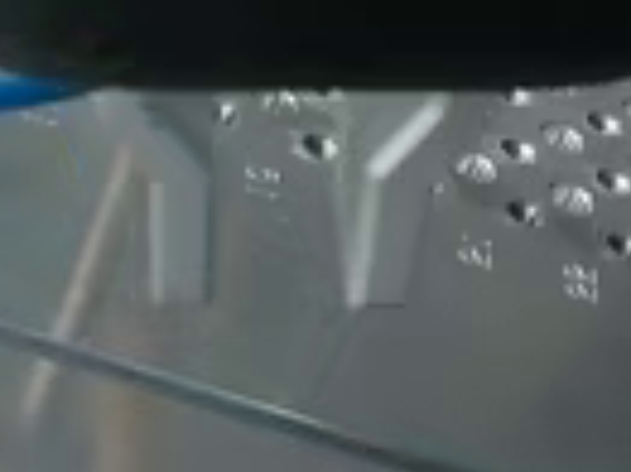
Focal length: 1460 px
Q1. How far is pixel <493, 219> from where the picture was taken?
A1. Roughly 0.272 m

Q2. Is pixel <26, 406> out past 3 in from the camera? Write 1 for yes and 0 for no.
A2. 1

